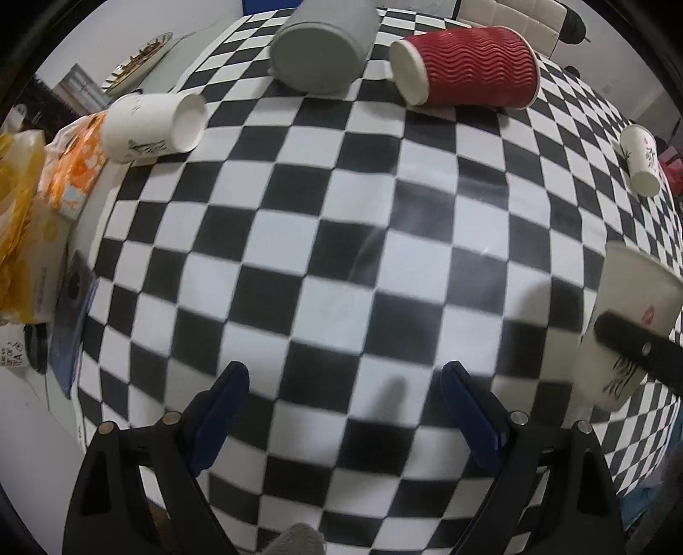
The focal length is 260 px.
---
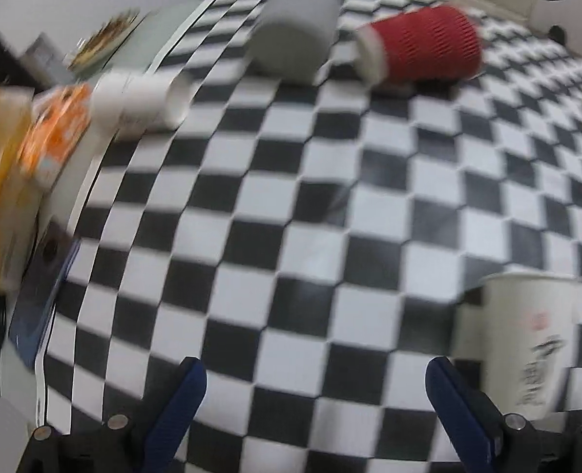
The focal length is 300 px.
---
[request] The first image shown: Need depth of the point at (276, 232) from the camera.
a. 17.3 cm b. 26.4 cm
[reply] a. 17.3 cm
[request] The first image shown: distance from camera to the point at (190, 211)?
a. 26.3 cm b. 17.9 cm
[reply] b. 17.9 cm
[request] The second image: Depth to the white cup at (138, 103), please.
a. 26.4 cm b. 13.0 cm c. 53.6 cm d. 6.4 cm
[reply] a. 26.4 cm
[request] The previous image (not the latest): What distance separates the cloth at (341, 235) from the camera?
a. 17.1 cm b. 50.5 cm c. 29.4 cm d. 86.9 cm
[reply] a. 17.1 cm
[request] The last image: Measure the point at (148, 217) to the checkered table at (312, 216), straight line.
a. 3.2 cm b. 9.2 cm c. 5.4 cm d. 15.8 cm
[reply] d. 15.8 cm
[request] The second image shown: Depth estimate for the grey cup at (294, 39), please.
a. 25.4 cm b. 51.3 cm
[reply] a. 25.4 cm
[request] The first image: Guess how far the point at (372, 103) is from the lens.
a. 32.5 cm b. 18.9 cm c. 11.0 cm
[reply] b. 18.9 cm
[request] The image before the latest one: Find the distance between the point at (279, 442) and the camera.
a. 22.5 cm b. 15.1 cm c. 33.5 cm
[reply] b. 15.1 cm
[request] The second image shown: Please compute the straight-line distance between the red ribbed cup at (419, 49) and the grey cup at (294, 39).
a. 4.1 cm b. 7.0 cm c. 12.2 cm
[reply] c. 12.2 cm
